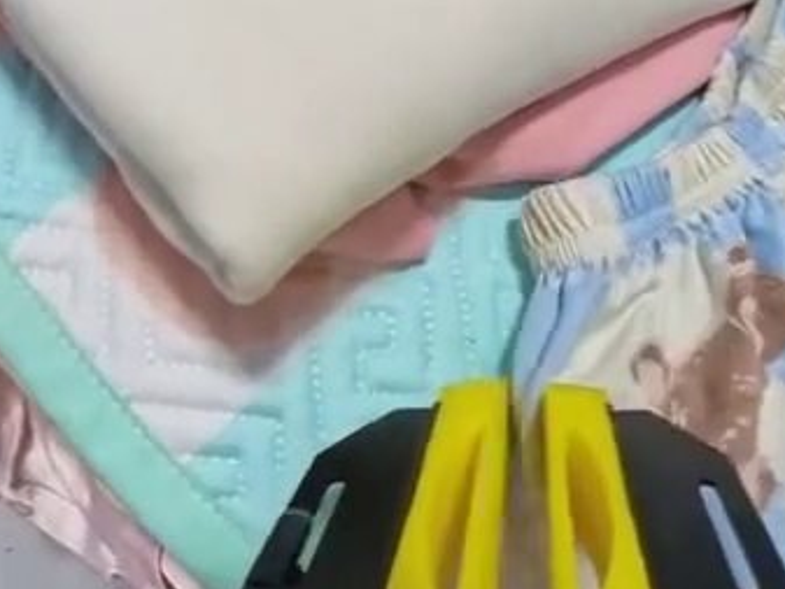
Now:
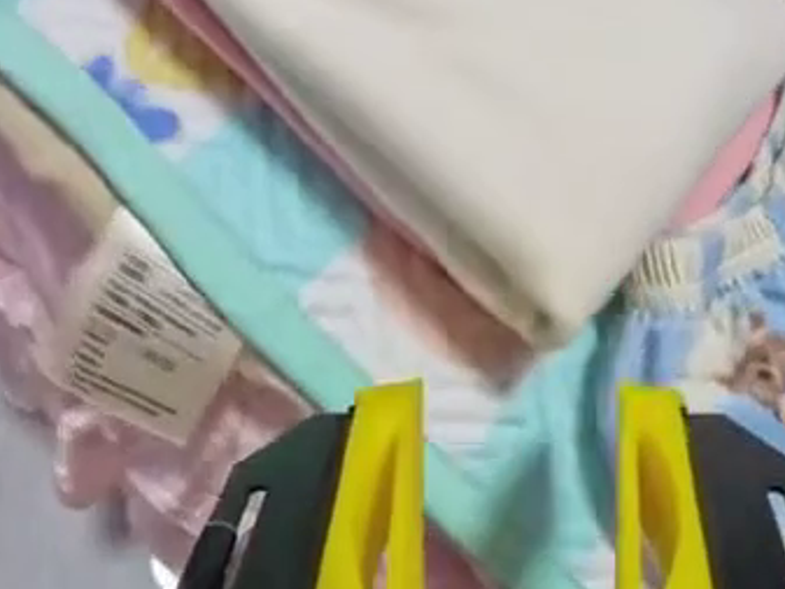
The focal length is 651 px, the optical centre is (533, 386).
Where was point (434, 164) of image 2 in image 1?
[78, 55]
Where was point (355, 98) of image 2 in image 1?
out of view
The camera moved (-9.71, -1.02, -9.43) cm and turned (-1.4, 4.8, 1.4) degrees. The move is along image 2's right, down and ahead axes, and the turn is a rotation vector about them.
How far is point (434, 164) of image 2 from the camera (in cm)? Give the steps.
Match in image 1: (78, 55)
Lens distortion: too large to triangulate
Depth ≈ 21.4 cm
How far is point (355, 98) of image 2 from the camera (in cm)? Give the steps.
Match in image 1: out of view, so can't triangulate
Depth ≈ 20.9 cm
